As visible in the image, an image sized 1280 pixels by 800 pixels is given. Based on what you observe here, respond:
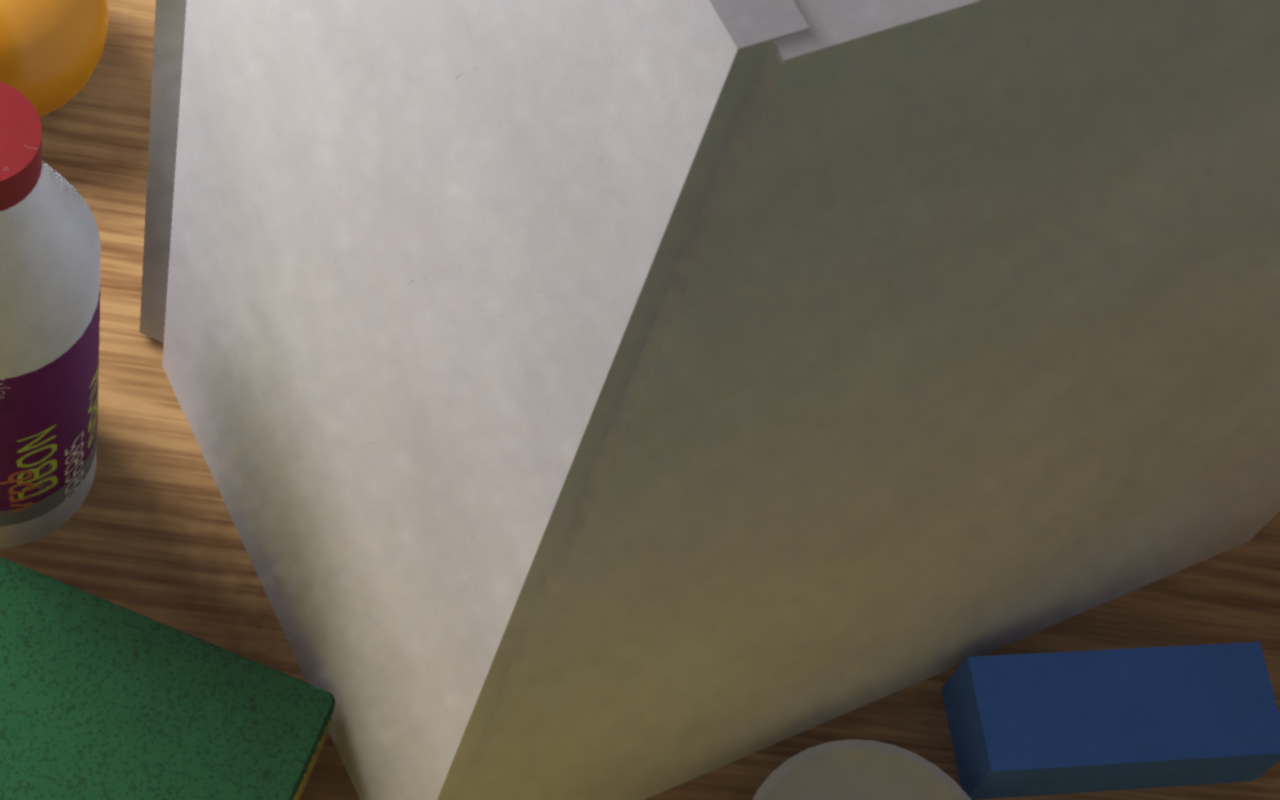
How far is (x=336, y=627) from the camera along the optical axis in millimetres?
644

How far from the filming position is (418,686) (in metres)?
0.589

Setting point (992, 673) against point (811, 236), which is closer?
point (811, 236)

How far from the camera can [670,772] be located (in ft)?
2.251

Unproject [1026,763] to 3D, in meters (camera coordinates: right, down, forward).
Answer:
(0.112, 0.106, 0.703)

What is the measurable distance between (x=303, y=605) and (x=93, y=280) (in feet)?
0.377

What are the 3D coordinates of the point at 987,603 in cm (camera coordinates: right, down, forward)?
(9.9, 5.8, 68.7)

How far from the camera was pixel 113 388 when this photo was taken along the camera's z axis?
72.8cm

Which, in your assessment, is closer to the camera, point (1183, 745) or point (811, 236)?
point (811, 236)

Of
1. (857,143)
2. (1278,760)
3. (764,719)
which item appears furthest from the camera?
(1278,760)

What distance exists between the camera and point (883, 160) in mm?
380

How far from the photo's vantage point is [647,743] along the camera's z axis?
2.110 feet

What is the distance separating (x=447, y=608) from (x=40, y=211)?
0.143 m

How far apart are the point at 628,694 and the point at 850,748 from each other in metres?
0.133

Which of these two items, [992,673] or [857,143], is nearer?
[857,143]

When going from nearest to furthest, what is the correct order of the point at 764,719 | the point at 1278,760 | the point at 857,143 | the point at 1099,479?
the point at 857,143
the point at 1099,479
the point at 764,719
the point at 1278,760

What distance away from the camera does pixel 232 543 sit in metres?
0.712

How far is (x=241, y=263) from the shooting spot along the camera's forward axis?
2.005 ft

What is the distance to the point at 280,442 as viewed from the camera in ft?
2.080

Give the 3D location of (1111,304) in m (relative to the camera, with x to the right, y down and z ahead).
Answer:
(0.097, -0.020, 0.499)

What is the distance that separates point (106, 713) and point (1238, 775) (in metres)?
0.339

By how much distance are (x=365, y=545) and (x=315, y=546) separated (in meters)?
0.049

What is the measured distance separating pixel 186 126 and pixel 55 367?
0.070 m
